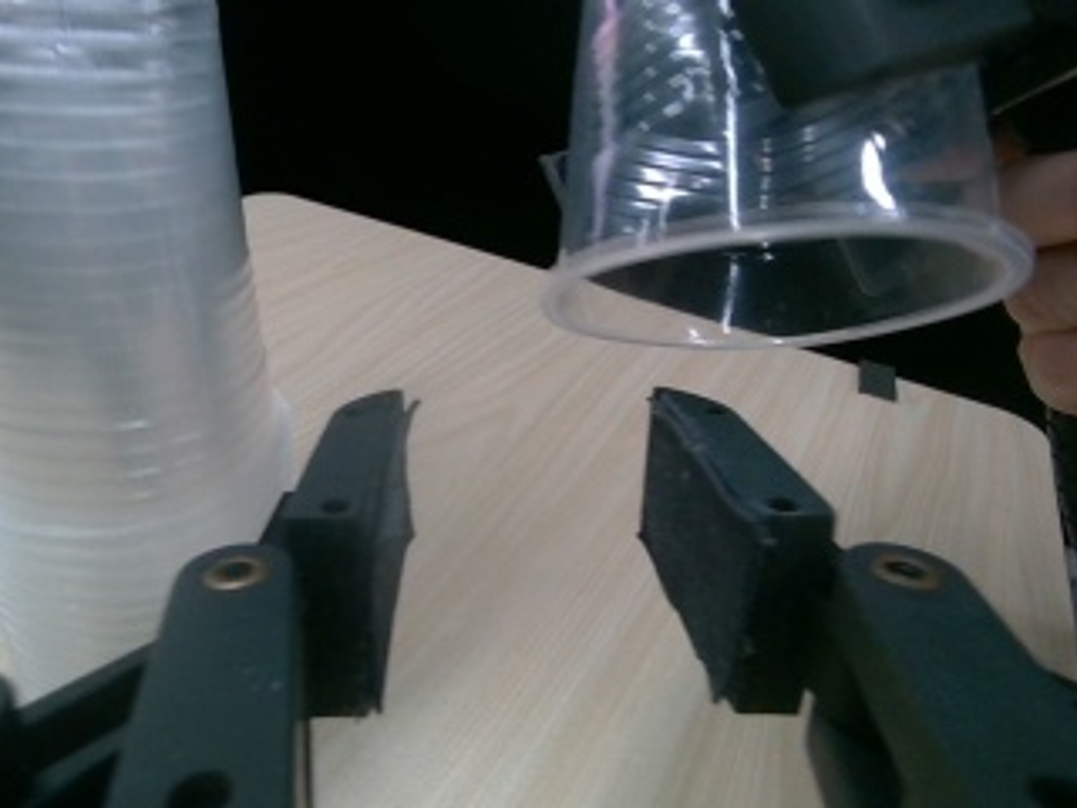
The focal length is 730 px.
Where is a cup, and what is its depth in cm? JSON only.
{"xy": [775, 227], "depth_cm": 9.5}
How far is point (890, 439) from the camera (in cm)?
37.5
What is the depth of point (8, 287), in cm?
11.9
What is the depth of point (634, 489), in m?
0.317
